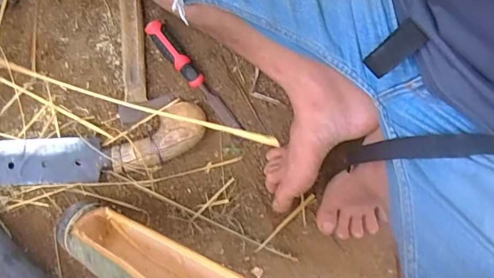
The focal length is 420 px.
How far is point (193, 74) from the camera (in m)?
0.665
